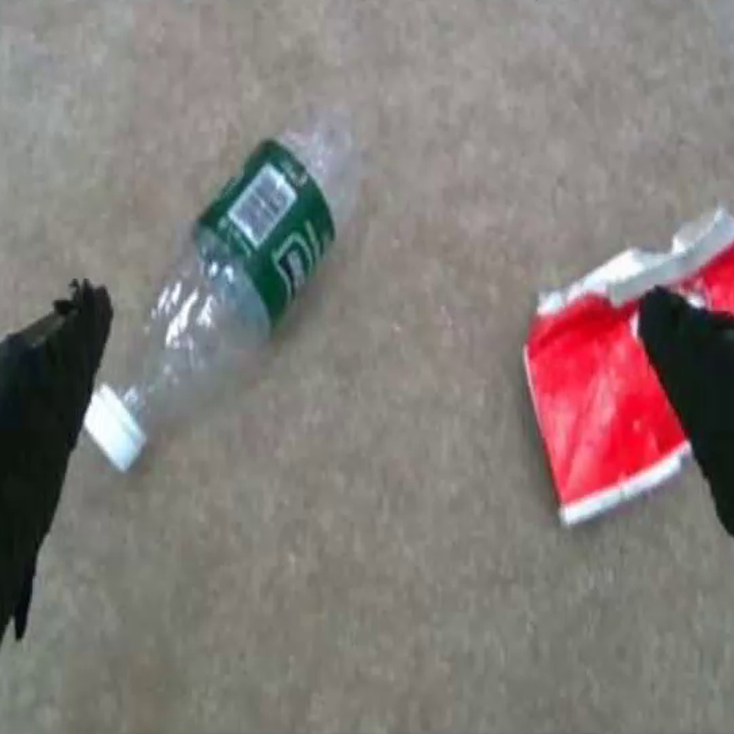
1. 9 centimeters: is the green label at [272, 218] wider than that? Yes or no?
No
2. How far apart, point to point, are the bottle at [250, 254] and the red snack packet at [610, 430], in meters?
The vector from the bottle at [250, 254] to the red snack packet at [610, 430] has a length of 0.188 meters.
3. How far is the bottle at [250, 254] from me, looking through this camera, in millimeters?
The camera is separated from the bottle at [250, 254] by 325 millimeters.
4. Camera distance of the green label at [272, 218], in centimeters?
The green label at [272, 218] has a depth from the camera of 33.1 centimeters.
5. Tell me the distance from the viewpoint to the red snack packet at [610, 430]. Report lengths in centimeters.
The estimated depth of the red snack packet at [610, 430] from the camera is 32.3 centimeters.
